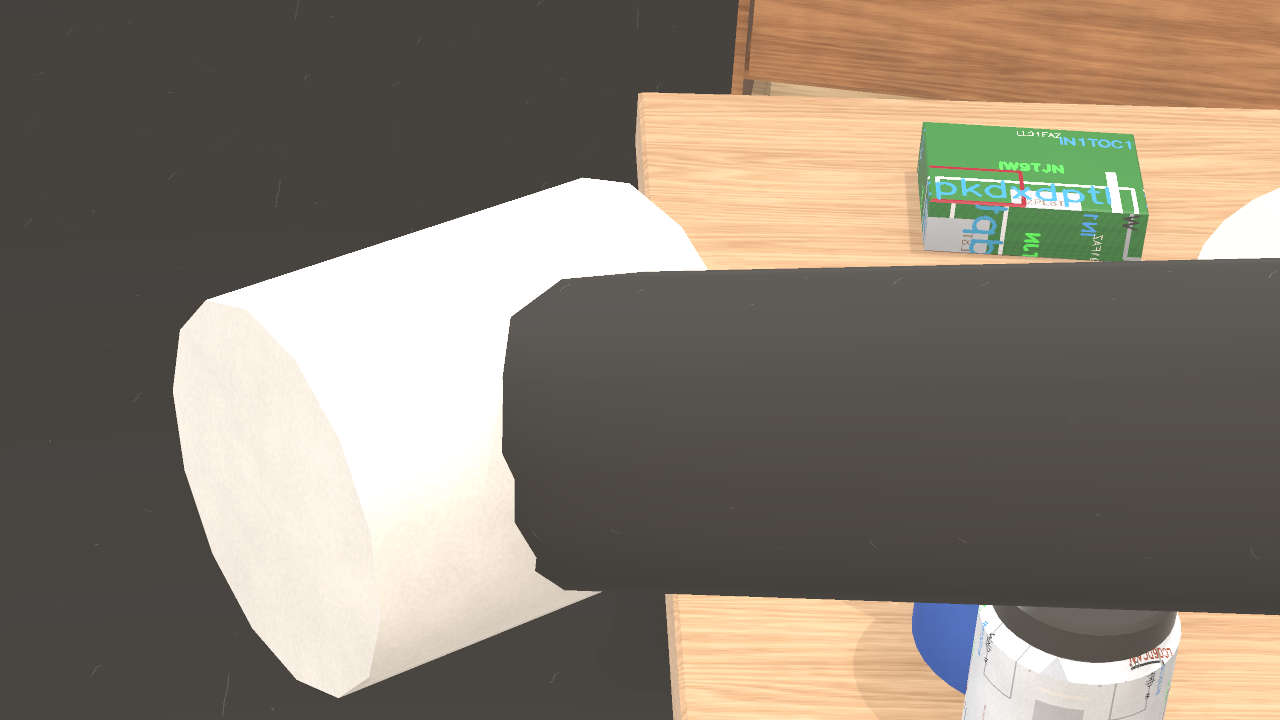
* **range to the spot at [226, 357]:** 0.53 meters
* **the spot at [643, 27] farther than the spot at [1185, 686] by:** 2.14 meters
* **sensor-to-box at [1031, 192] distance:** 1.37 meters
* **farthest of the spot at [1003, 216] and the spot at [1182, 662]:** The spot at [1003, 216]
* **estimated depth of the spot at [998, 126]:** 1.42 meters
